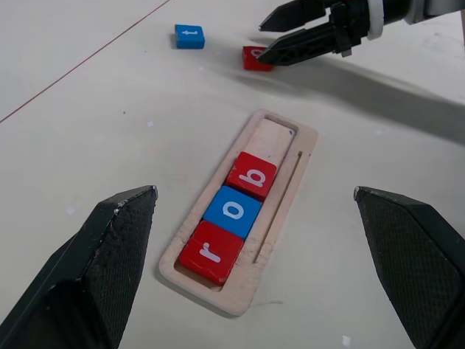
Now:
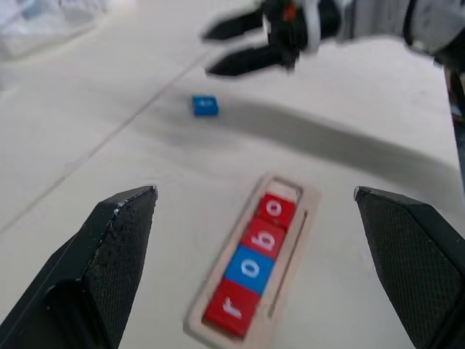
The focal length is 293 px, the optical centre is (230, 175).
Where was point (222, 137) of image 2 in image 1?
[207, 70]
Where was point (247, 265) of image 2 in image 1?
[229, 207]
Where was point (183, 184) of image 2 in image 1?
[160, 118]
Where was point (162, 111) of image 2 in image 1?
[139, 40]
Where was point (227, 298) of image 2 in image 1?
[205, 242]
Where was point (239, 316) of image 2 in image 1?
[218, 262]
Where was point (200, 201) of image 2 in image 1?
[179, 138]
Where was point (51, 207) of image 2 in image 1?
[2, 139]
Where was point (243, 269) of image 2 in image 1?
[225, 211]
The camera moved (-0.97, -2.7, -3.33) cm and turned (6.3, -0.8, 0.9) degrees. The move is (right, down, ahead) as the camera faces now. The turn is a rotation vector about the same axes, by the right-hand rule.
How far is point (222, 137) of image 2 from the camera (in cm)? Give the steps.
In image 1: (207, 70)
Lens distortion: small
With the camera's turn undone = (207, 70) rotated by (-6.3, 0.8, -0.9) degrees = (210, 106)
Disparity in y = 106 - 137 = -31 px
Pixels from centre = 106 - 175 = -69 px
Depth = (focal length × move down - pixels from centre × move ahead) / disparity = (293 × (-2.7) - (-69) × (-3.33)) / (-31) = (-791.1 - 229.77) / (-31) = -1020.87 / (-31) = 32.9 cm
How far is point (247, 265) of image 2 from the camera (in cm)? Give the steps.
In image 1: (229, 207)
Lens distortion: small
With the camera's turn undone = (229, 207) rotated by (-6.3, 0.8, -0.9) degrees = (234, 240)
Disparity in y = 240 - 265 = -25 px
Pixels from centre = 240 - 175 = 65 px
Depth = (focal length × move down - pixels from centre × move ahead) / disparity = (293 × (-2.7) - 65 × (-3.33)) / (-25) = (-791.1 - (-216.45)) / (-25) = -574.65 / (-25) = 23.0 cm
